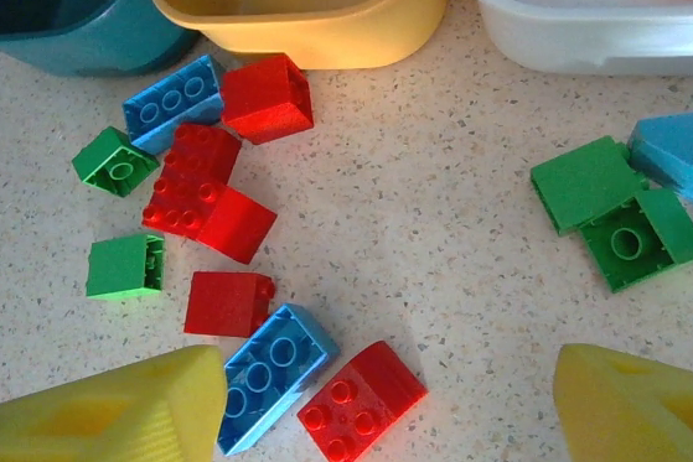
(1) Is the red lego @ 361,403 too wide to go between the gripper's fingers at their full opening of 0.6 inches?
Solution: yes
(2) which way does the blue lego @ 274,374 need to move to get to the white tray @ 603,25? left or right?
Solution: right
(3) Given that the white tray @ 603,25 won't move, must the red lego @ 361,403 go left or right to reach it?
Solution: right
